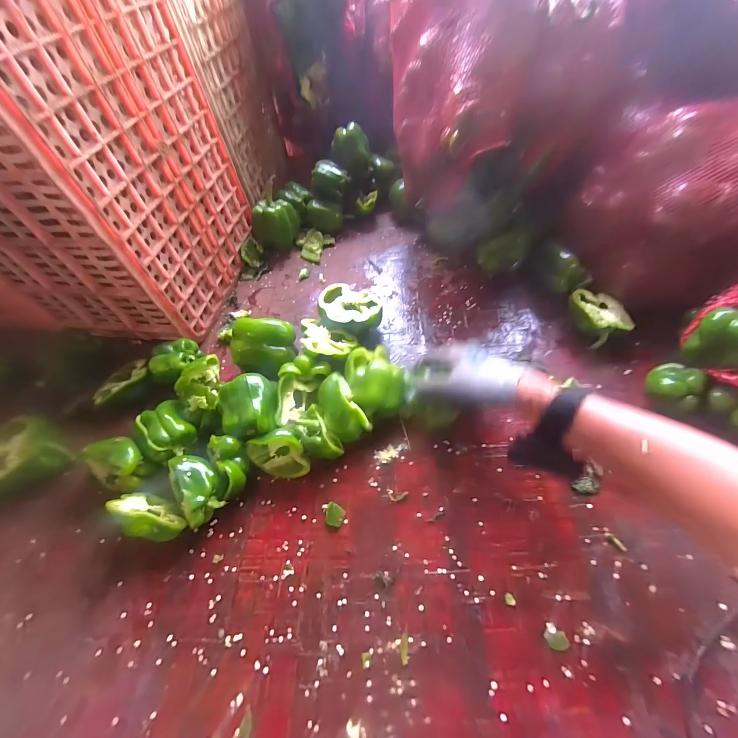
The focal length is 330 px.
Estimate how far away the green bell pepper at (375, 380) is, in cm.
47.1
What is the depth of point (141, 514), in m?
0.364
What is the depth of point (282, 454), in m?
0.396
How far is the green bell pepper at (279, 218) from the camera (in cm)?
71.1
